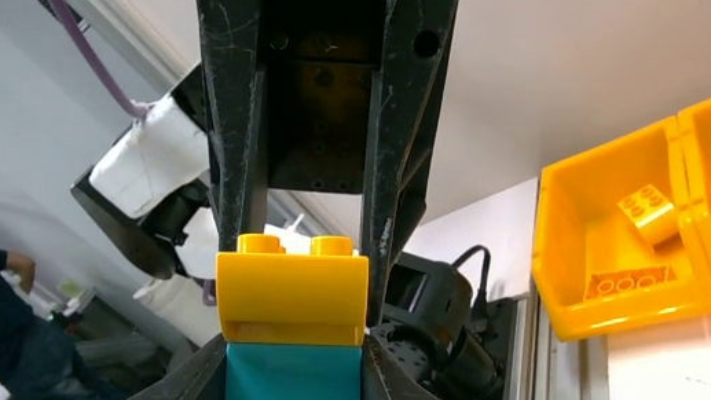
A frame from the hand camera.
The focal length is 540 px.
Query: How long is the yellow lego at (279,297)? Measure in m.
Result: Physically, the yellow lego at (279,297) is about 0.033 meters in length.
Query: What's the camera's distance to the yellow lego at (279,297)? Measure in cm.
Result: From where the picture was taken, the yellow lego at (279,297) is about 12.0 centimeters away.
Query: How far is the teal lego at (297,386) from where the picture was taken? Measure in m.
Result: From where the picture was taken, the teal lego at (297,386) is about 0.122 meters away.
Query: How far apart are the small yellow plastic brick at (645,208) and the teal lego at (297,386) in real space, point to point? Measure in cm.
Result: The real-world distance between the small yellow plastic brick at (645,208) and the teal lego at (297,386) is approximately 45.2 centimeters.
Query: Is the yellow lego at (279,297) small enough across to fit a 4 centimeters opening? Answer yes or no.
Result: yes
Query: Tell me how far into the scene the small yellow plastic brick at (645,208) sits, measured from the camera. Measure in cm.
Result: Looking through the camera, the small yellow plastic brick at (645,208) is about 46.1 centimeters away.
